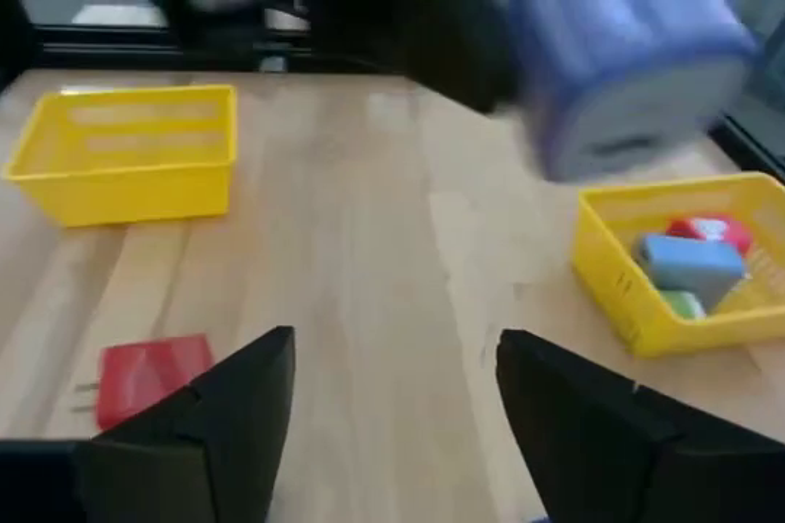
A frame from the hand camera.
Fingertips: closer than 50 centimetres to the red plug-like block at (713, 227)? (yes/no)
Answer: yes
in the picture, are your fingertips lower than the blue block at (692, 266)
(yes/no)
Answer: Yes.
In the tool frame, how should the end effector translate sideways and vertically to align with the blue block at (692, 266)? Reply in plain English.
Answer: The in-plane displacement from the gripper axis to the blue block at (692, 266) amounts to 19.9 centimetres to the right and 4.6 centimetres down.
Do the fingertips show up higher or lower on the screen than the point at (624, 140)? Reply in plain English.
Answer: The fingertips are lower in the photo.
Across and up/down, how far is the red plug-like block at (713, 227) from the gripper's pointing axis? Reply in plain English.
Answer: The in-plane displacement from the gripper axis to the red plug-like block at (713, 227) amounts to 24.3 centimetres to the right and 3.4 centimetres down.
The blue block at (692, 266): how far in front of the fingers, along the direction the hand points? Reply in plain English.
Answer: In the pointing direction, the distance still to close between the jaws and the blue block at (692, 266) is 17.1 centimetres.
